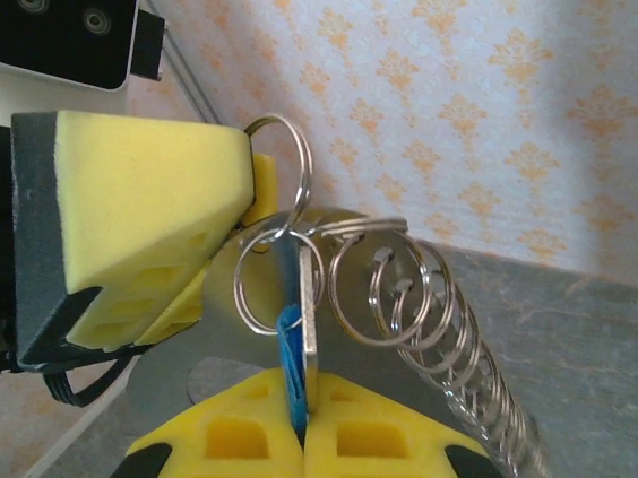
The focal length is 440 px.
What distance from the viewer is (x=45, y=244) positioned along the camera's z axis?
0.278 feet

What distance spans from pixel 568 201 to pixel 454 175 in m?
0.14

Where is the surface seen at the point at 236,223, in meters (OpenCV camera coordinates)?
(-0.015, -0.003, 0.082)

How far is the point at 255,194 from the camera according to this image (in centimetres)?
8.2

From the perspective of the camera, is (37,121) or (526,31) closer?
(37,121)

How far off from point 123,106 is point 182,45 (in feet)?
2.32

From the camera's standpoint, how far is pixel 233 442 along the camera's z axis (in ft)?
0.24

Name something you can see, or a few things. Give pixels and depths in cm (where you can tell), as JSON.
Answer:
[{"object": "keyring", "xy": [439, 329]}, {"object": "small ring", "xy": [264, 278]}, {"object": "key", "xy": [294, 359], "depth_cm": 7.4}]

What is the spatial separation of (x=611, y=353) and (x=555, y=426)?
104 millimetres

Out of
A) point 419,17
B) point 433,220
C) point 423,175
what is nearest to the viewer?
point 419,17

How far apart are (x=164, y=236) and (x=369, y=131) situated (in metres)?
0.58

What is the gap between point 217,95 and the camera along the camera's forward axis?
2.648 feet

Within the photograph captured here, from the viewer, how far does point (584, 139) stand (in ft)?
1.47

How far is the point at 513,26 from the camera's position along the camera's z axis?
1.362ft

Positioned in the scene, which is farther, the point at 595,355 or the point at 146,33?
the point at 595,355

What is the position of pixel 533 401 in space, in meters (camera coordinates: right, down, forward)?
(0.222, 0.169, 0.466)

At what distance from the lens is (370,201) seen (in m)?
0.74

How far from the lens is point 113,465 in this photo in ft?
2.02
